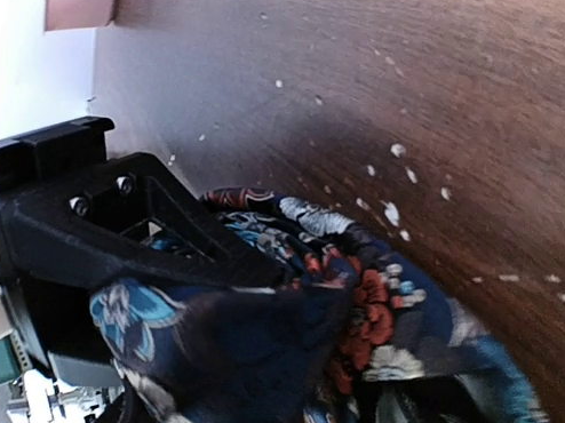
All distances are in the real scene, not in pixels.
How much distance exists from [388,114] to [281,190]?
5.3 centimetres

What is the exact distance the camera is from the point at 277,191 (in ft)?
0.442

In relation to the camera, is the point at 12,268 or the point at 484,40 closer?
the point at 484,40

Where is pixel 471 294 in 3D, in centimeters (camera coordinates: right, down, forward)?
(4.0, 1.8, 7.5)

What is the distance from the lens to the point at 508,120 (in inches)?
2.50

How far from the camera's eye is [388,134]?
0.296 ft

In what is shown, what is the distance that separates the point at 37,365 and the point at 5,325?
2.3 cm

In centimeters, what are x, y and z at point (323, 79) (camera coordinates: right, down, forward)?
(1.2, -3.8, 10.7)

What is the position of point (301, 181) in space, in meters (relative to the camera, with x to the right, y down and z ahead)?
(0.006, -0.010, 0.122)

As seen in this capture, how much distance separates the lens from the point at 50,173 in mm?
120

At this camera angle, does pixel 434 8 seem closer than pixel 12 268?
Yes

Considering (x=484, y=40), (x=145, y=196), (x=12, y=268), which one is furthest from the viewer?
(x=145, y=196)

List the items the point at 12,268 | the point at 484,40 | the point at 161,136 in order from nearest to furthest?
the point at 484,40 → the point at 12,268 → the point at 161,136

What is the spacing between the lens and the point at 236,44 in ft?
0.483

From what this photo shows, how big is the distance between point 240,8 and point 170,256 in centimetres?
10.5

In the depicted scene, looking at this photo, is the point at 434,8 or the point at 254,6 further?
the point at 254,6

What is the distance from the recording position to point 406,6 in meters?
0.078

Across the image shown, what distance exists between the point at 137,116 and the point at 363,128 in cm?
25.4

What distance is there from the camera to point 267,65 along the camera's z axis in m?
0.130

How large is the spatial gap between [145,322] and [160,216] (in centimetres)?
6.1

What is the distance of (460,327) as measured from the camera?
0.071 metres

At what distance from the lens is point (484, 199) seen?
71 millimetres

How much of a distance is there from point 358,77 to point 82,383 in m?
0.135
